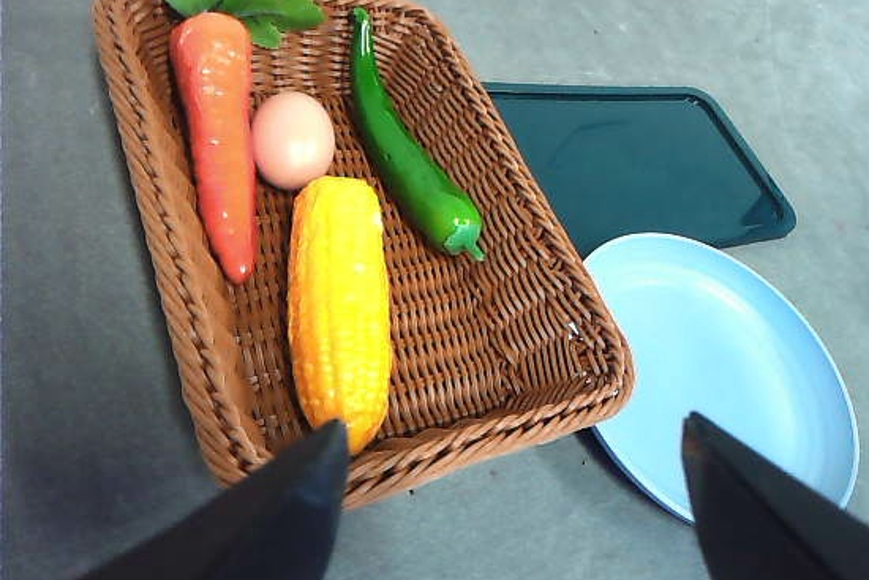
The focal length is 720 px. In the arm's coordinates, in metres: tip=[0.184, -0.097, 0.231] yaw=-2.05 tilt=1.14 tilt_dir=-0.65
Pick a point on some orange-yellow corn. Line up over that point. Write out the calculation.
Orange-yellow corn: at (340, 307)
Where the gripper would land: below the image
Error right in the image ≈ -0.027 m
Error up in the image ≈ 0.137 m
Image right, in the arm's axes = (cos(yaw), sin(yaw)) = (cos(-2.05), sin(-2.05)) = (-0.461, -0.887)
Image up, in the arm's axes = (-sin(yaw), cos(yaw)) = (0.887, -0.461)
Move = error right × image right + error up × image up = -0.027 × (-0.461, -0.887) + 0.137 × (0.887, -0.461) = (0.134, -0.039) m
New position = tip + move = (0.184, -0.097) + (0.134, -0.039) = (0.318, -0.136) m
Length of the move = √(0.134² + (-0.039)²) = 0.140 m
Already lined up (within 0.02 m)? 0.140 ≥ 0.02, so no
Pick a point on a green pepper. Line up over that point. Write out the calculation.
Green pepper: at (408, 166)
Where the gripper would land: below the image
Error right in the image ≈ -0.007 m
Error up in the image ≈ 0.254 m
Image right, in the arm's axes = (cos(yaw), sin(yaw)) = (cos(-2.05), sin(-2.05)) = (-0.461, -0.887)
Image up, in the arm's axes = (-sin(yaw), cos(yaw)) = (0.887, -0.461)
Move = error right × image right + error up × image up = -0.007 × (-0.461, -0.887) + 0.254 × (0.887, -0.461) = (0.229, -0.111) m
New position = tip + move = (0.184, -0.097) + (0.229, -0.111) = (0.413, -0.208) m
Length of the move = √(0.229² + (-0.111)²) = 0.254 m
Already lined up (within 0.02 m)? 0.254 ≥ 0.02, so no
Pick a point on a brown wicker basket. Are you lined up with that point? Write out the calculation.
Brown wicker basket: at (522, 342)
Where the gripper would land: below the image
Error right in the image ≈ 0.070 m
Error up in the image ≈ 0.168 m
Image right, in the arm's axes = (cos(yaw), sin(yaw)) = (cos(-2.05), sin(-2.05)) = (-0.461, -0.887)
Image up, in the arm's axes = (-sin(yaw), cos(yaw)) = (0.887, -0.461)
Move = error right × image right + error up × image up = 0.070 × (-0.461, -0.887) + 0.168 × (0.887, -0.461) = (0.117, -0.140) m
New position = tip + move = (0.184, -0.097) + (0.117, -0.140) = (0.301, -0.237) m
Length of the move = √(0.117² + (-0.140)²) = 0.182 m
Lined up (within 0.02 m)? 0.182 ≥ 0.02, so no
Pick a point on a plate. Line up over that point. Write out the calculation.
Plate: at (727, 365)
Where the gripper would land: below the image
Error right in the image ≈ 0.221 m
Error up in the image ≈ 0.205 m
Image right, in the arm's axes = (cos(yaw), sin(yaw)) = (cos(-2.05), sin(-2.05)) = (-0.461, -0.887)
Image up, in the arm's axes = (-sin(yaw), cos(yaw)) = (0.887, -0.461)
Move = error right × image right + error up × image up = 0.221 × (-0.461, -0.887) + 0.205 × (0.887, -0.461) = (0.080, -0.291) m
New position = tip + move = (0.184, -0.097) + (0.080, -0.291) = (0.264, -0.388) m
Length of the move = √(0.080² + (-0.291)²) = 0.302 m
Already lined up (within 0.02 m)? 0.302 ≥ 0.02, so no
